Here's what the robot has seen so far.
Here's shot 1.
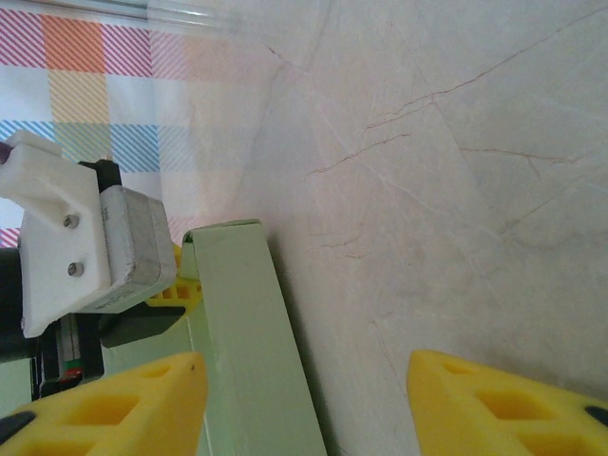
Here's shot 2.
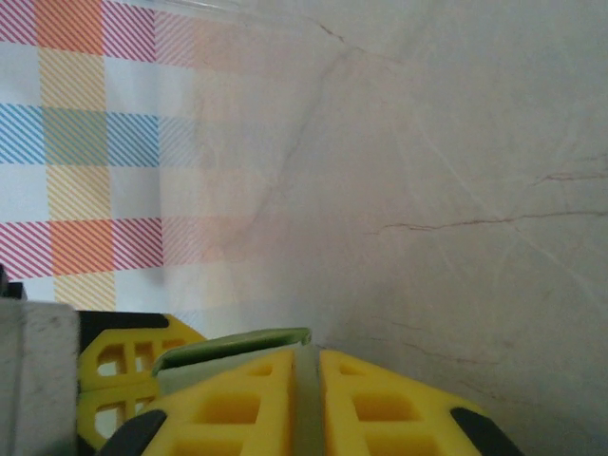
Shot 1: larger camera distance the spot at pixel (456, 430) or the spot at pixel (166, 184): The spot at pixel (166, 184)
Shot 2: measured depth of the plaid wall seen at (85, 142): 59 cm
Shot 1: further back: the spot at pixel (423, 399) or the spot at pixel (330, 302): The spot at pixel (330, 302)
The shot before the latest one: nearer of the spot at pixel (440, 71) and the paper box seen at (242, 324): The spot at pixel (440, 71)
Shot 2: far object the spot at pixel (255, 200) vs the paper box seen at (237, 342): The spot at pixel (255, 200)
